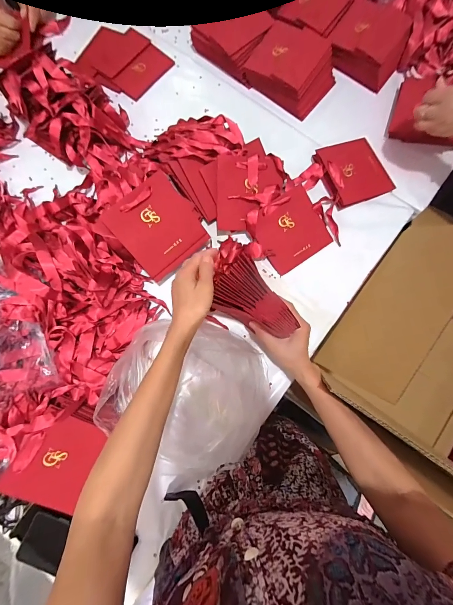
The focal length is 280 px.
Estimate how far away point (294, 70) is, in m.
0.622
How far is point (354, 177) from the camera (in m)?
0.606
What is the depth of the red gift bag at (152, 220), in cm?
54.0
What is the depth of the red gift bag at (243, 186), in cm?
57.9
